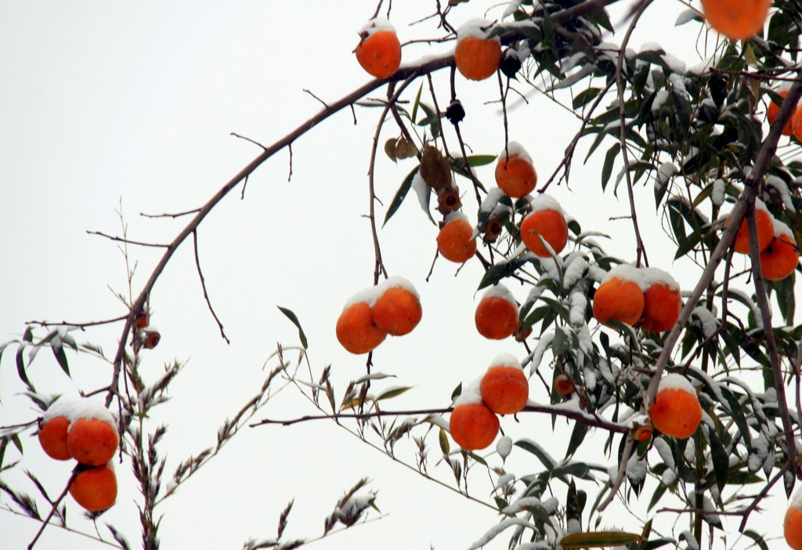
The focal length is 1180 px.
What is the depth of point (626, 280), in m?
1.297
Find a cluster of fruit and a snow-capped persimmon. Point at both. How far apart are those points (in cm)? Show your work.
Cluster of fruit: at (84, 446), depth ≈ 132.1 cm
Snow-capped persimmon: at (676, 407), depth ≈ 125.0 cm
Gap across the image ≈ 64.9 cm
Depth gap = 132.1 - 125.0 = 7.1 cm
Distance = √(gap across the image² + depth gap²) = √(64.9² + 7.1²) = 65.3 cm
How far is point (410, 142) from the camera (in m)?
1.659
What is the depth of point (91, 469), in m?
1.356
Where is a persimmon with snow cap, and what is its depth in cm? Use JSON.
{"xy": [359, 323], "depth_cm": 140.9}
